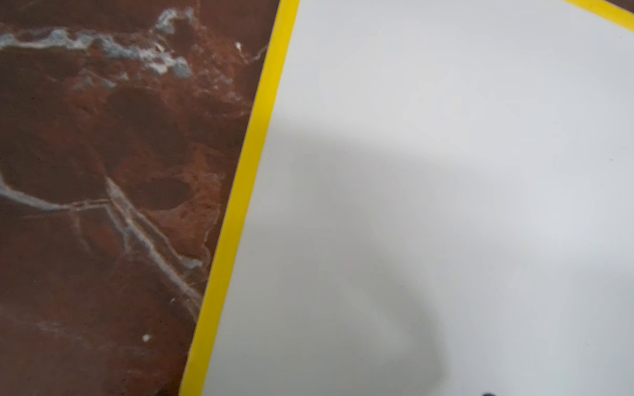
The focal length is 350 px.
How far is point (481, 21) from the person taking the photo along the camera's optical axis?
12.5cm

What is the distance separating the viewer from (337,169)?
0.361ft

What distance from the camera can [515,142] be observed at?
12.1 cm

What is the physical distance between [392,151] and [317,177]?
0.085 feet

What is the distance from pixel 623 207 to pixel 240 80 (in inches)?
5.49

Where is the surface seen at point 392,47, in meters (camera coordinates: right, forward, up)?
(0.025, 0.117, 0.046)

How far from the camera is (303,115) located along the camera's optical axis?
0.110 m

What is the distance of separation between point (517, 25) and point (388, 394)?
12.6 cm

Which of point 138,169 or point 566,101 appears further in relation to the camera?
point 566,101

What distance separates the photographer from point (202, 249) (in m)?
0.102

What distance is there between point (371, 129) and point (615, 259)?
0.097m

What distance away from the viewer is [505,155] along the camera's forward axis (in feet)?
0.393

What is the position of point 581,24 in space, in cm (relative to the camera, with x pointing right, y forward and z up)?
(9.9, 13.4, 6.0)

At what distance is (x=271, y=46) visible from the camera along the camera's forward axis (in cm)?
11.1

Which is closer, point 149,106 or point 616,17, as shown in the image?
point 149,106

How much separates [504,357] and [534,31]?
10.7 cm

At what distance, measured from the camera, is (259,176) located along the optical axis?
105 millimetres

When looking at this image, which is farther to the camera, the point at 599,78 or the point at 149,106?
the point at 599,78

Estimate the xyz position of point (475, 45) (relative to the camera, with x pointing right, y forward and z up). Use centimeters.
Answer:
(5.4, 12.3, 4.9)

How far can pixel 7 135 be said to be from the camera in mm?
96

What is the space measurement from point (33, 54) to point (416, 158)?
0.376ft
